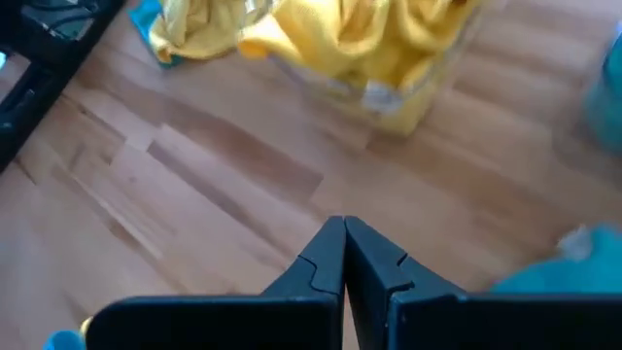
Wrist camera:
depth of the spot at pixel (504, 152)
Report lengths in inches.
11.0 inches.

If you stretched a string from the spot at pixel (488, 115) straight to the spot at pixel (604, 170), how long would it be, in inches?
3.9 inches.

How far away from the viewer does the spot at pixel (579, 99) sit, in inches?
10.7 inches.

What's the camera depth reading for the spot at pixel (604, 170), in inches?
10.0 inches.

